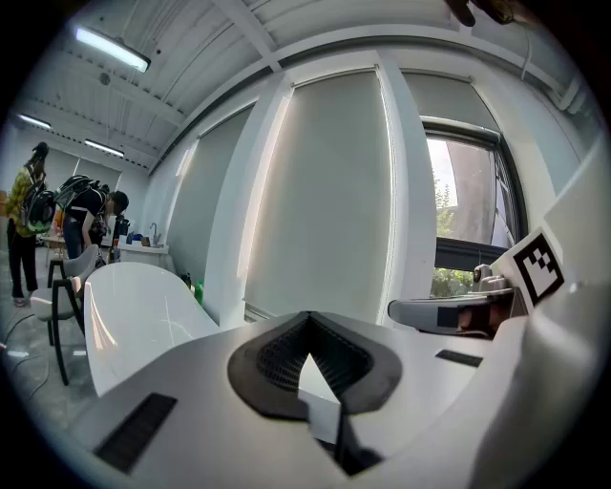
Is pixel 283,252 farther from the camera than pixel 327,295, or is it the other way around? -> pixel 283,252
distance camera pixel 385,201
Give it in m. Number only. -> 0.599
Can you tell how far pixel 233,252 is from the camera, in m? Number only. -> 0.781
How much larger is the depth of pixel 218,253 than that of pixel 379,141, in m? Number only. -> 0.129
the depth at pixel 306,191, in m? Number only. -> 0.765
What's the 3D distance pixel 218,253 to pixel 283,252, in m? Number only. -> 0.392
